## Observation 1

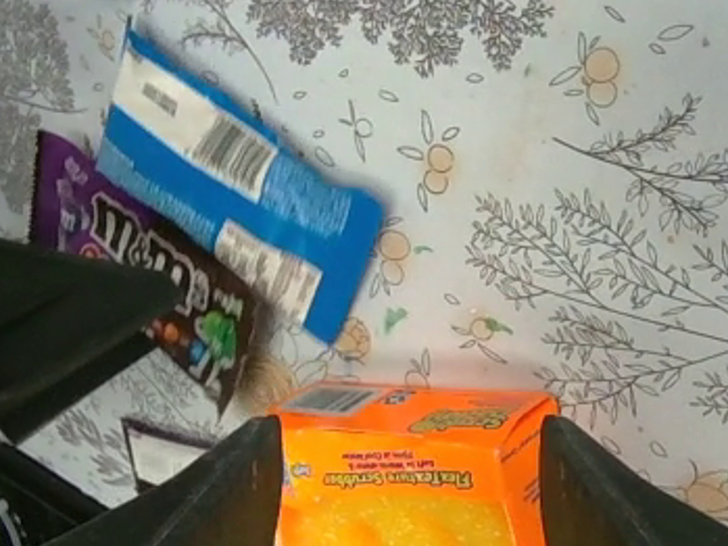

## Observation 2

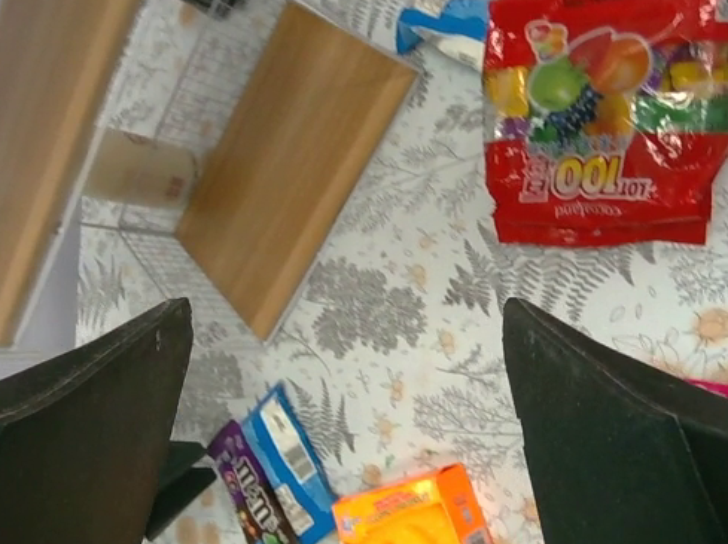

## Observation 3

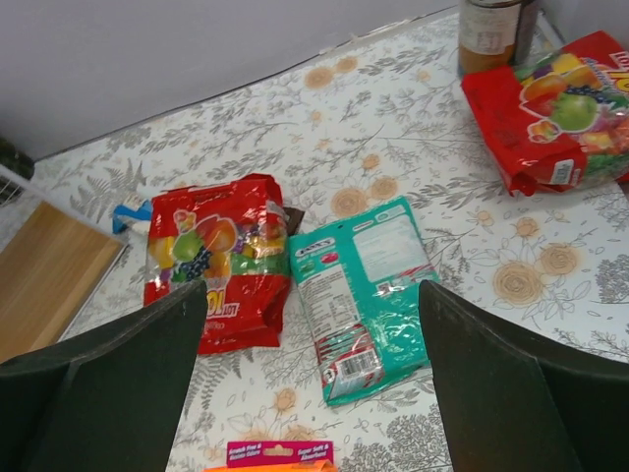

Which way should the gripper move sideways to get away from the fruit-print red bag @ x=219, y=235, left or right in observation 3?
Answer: Right
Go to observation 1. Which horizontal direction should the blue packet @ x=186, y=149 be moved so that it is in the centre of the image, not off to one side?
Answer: Right
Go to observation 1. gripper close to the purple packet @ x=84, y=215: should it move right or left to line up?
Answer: Left
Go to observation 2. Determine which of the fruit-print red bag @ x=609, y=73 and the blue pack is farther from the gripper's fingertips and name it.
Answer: The blue pack
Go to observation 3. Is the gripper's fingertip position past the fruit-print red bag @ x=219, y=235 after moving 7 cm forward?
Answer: Nope
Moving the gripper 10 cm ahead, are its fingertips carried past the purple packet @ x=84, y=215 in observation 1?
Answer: Nope
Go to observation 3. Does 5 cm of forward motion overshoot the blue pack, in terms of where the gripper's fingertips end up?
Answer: Nope
